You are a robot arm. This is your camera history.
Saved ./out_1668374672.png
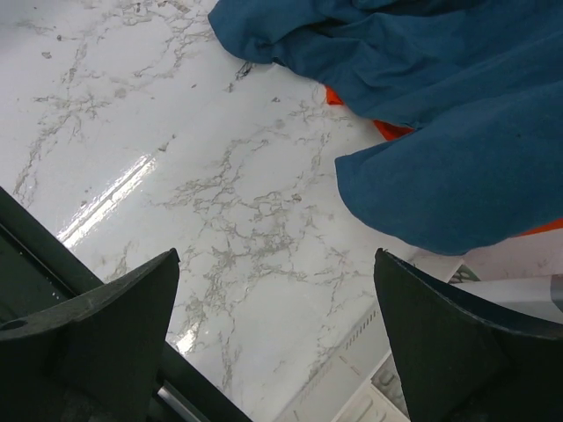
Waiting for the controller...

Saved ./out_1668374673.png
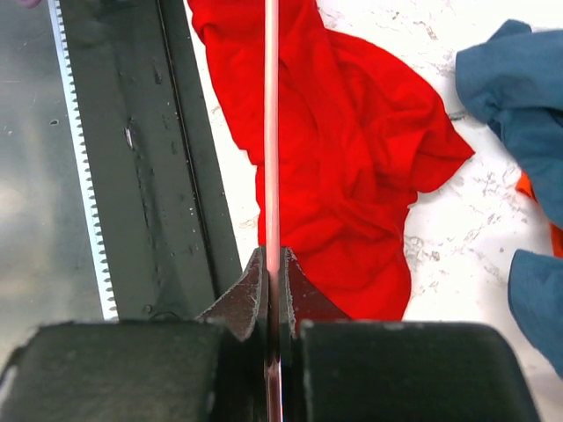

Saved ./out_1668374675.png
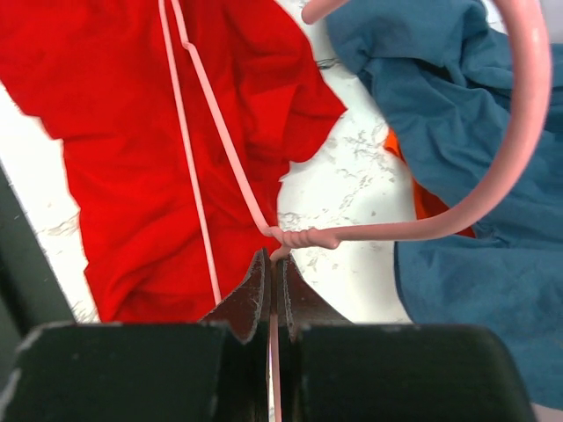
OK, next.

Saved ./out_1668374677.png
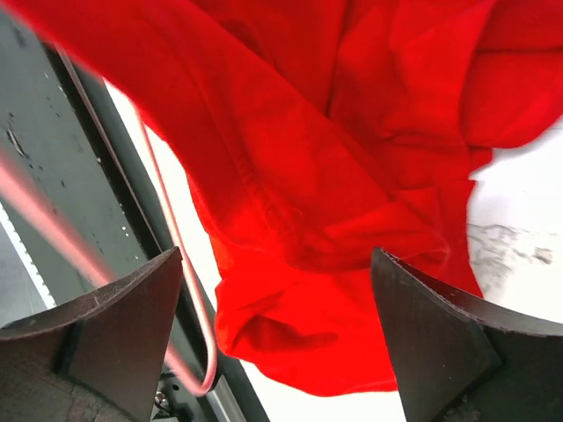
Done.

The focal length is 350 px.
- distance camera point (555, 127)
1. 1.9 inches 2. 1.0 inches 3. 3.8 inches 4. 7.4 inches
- 4. 7.4 inches
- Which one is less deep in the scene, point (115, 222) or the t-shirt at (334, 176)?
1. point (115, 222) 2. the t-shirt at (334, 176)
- 2. the t-shirt at (334, 176)
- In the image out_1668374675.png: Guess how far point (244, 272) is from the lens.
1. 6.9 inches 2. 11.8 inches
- 2. 11.8 inches
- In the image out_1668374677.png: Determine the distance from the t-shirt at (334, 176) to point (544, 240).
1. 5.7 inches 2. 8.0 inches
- 1. 5.7 inches
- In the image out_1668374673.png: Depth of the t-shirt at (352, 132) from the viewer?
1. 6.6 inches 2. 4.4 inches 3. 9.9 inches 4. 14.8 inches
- 4. 14.8 inches
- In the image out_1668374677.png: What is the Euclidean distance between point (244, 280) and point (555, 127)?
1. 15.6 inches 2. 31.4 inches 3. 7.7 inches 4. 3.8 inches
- 3. 7.7 inches
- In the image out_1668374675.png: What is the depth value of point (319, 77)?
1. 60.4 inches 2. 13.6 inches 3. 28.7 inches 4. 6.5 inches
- 2. 13.6 inches
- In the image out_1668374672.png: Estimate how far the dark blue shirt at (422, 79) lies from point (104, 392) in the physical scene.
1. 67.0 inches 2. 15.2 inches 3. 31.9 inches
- 2. 15.2 inches
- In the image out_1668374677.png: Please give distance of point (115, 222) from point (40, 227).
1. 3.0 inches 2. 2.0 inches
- 1. 3.0 inches
